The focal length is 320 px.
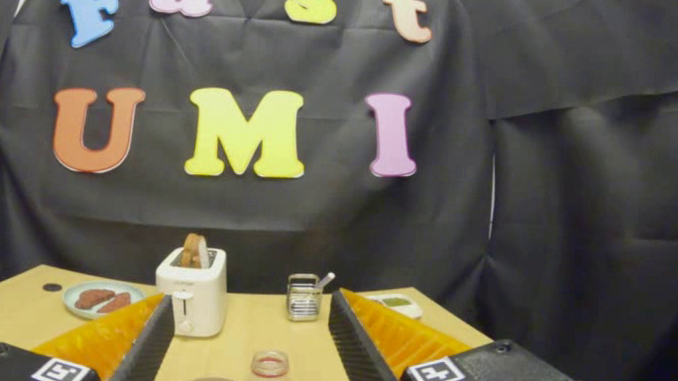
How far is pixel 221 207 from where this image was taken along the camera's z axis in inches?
33.65

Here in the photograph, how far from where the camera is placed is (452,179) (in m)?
1.105

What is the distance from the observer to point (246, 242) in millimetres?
873

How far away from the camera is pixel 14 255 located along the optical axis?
0.638 metres

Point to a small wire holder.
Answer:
(304, 296)

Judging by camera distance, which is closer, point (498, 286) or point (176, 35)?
point (176, 35)

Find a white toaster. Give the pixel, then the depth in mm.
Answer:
[193,291], 502 mm

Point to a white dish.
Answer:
[395, 303]

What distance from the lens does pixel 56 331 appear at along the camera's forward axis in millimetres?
372

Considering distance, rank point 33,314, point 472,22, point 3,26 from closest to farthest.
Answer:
point 33,314
point 3,26
point 472,22

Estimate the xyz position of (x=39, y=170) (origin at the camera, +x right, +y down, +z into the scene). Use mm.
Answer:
(-890, -53, 671)

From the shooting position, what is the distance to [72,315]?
0.453m

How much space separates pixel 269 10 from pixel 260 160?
59.6 cm

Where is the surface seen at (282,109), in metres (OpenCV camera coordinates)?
(-0.161, -0.275, 0.922)

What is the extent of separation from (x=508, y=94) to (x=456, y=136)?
0.290 m

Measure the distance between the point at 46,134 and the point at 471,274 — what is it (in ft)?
5.221

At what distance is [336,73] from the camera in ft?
3.231

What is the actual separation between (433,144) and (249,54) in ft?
2.291

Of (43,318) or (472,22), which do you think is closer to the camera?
(43,318)

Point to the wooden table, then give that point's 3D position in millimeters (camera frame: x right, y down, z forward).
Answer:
(3, 320), at (-596, 318, 312)

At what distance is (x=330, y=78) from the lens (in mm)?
979
